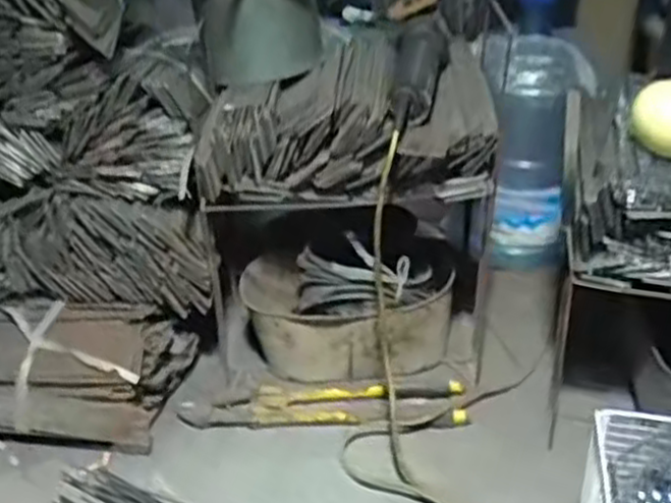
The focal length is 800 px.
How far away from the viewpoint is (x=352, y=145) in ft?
3.38

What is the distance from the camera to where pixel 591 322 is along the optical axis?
1373 mm

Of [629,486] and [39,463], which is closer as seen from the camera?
[629,486]

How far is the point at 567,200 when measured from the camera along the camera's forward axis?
1067 mm

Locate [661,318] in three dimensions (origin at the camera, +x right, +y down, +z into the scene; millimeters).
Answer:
(543, 111, 1355)

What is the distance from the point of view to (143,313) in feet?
3.79

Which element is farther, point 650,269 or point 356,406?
point 356,406

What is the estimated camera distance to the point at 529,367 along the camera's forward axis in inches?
50.61

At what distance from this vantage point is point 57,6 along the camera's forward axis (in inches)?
38.95

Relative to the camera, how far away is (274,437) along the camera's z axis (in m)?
1.14

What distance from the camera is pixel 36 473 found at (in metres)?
1.11

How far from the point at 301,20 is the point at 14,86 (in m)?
0.40

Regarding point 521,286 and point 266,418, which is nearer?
point 266,418

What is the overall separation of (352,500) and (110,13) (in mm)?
730

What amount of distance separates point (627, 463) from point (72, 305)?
0.76 metres

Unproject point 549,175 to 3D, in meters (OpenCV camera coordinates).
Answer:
(0.352, -0.125, 1.332)

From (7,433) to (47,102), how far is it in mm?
477

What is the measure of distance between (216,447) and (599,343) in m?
0.70

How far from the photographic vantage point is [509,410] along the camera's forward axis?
115.5cm

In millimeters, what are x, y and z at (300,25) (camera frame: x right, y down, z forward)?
(-48, -315, 1114)

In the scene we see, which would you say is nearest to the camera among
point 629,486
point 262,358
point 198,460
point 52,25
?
point 629,486

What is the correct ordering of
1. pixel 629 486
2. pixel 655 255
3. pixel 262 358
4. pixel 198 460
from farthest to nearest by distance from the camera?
pixel 262 358
pixel 198 460
pixel 655 255
pixel 629 486

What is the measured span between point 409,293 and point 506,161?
295 mm
